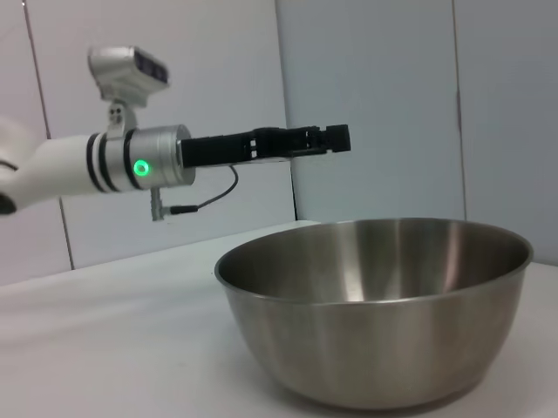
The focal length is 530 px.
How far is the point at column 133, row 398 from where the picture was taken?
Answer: The camera's distance to the point at column 133, row 398 comes out to 15.5 inches.
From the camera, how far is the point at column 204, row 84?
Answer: From the lens, the point at column 204, row 84 is about 34.6 inches away.
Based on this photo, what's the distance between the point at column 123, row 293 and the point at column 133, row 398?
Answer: A string stretched from the point at column 123, row 293 to the point at column 133, row 398 would measure 11.2 inches.
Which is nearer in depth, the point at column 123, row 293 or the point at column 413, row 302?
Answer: Of the point at column 123, row 293 and the point at column 413, row 302, the one in front from the camera's view is the point at column 413, row 302.
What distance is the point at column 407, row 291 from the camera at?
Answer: The distance between the lens and the point at column 407, row 291 is 17.5 inches.
